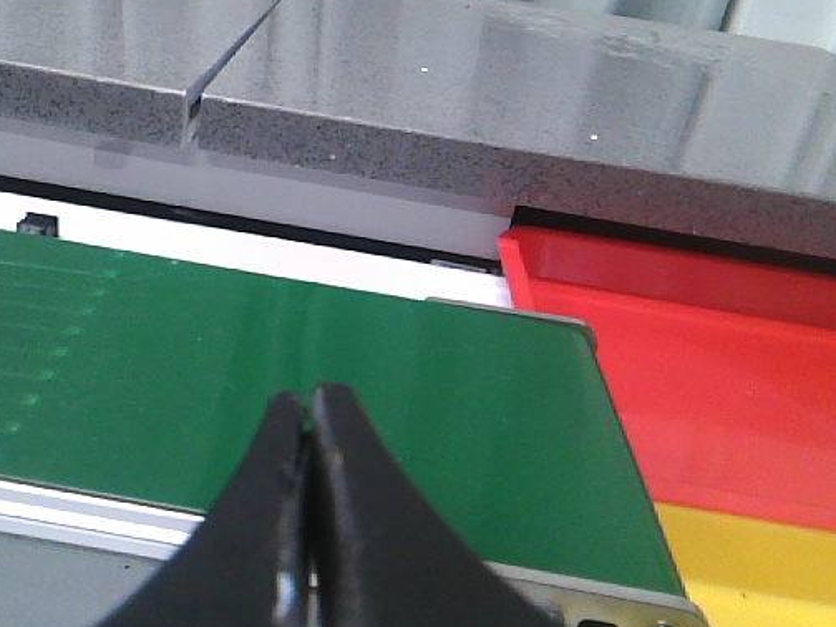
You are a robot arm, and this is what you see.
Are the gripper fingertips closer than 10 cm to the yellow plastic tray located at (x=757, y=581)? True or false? False.
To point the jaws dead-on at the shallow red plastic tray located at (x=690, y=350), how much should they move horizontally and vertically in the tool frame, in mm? 229 mm to the right, then 167 mm down.
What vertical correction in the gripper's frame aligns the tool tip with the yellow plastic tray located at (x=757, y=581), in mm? 173 mm down.
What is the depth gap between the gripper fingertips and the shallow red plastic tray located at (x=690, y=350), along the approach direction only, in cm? About 33.1 cm.
